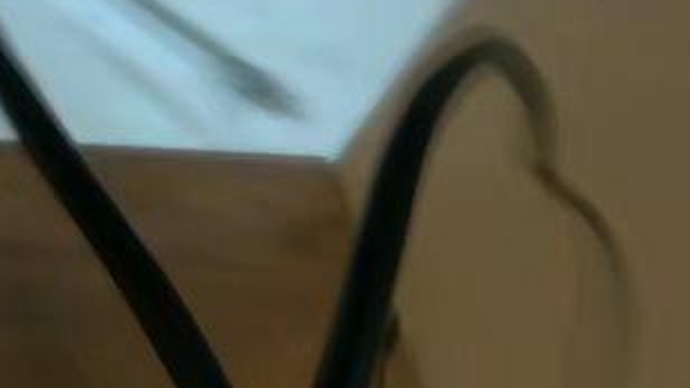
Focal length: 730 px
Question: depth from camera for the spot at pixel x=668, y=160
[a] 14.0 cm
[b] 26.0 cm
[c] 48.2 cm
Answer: [c]

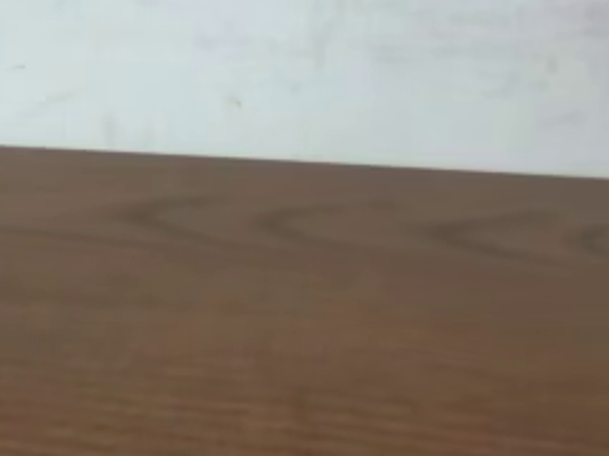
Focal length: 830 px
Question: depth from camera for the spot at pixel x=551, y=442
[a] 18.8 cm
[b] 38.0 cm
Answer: [b]

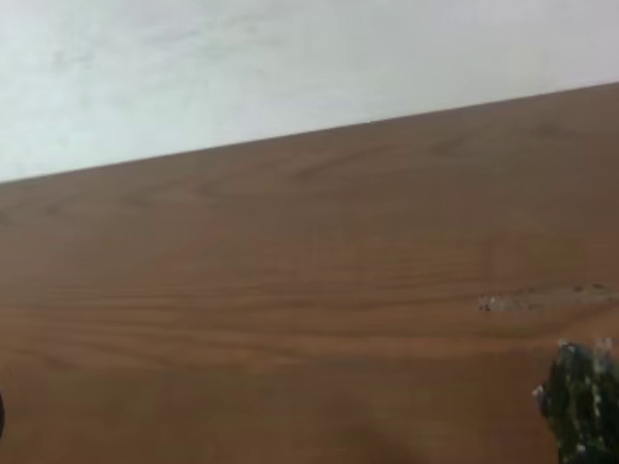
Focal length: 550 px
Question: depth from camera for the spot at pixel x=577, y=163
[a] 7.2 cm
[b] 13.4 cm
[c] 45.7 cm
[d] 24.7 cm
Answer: [c]

